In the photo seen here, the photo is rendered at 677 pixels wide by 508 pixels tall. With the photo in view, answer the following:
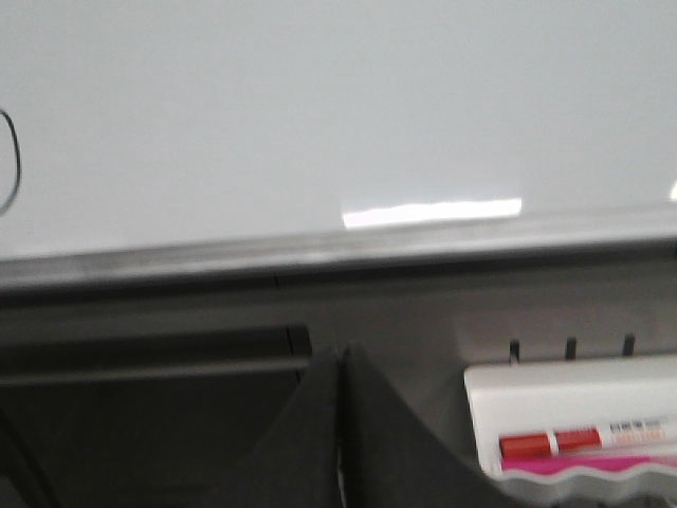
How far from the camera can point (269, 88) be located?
0.309 metres

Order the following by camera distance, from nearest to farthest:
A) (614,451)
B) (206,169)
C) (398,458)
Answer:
(398,458)
(206,169)
(614,451)

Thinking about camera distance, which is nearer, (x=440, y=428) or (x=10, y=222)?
(x=10, y=222)

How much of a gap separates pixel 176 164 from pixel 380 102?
13.1cm

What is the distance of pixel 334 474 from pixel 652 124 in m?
0.287

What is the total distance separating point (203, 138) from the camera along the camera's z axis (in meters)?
0.318

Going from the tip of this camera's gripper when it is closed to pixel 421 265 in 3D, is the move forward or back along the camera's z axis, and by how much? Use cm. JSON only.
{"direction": "forward", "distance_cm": 19.2}

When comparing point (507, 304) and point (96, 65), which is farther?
point (507, 304)

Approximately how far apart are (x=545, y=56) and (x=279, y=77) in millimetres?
149

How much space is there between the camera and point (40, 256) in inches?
13.23

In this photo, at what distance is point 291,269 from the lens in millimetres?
311

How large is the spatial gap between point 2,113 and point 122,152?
0.267 ft

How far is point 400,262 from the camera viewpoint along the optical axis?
11.99 inches

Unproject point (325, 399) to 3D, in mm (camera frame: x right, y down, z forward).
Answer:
(-3, 27, 89)

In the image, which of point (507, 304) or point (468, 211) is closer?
point (468, 211)

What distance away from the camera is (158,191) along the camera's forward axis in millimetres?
324

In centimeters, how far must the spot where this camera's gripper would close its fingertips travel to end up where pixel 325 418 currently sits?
3.4

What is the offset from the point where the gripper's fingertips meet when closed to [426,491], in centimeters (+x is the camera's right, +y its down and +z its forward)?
(1.0, -0.2, -5.4)

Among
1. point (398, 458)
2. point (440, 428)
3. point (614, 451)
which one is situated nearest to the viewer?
point (398, 458)

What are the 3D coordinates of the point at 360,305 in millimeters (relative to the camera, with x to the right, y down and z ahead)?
(12, 43, 359)

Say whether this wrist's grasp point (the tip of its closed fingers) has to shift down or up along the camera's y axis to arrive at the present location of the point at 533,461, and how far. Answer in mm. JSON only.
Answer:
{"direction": "down", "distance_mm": 111}

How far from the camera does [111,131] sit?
32.6 centimetres

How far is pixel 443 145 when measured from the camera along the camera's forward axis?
0.976ft

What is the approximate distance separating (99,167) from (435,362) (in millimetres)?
270

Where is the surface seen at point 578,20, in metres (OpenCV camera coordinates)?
(0.126, -0.119, 0.279)

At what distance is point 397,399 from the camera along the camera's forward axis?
89 millimetres

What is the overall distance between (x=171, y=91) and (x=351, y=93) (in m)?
0.111
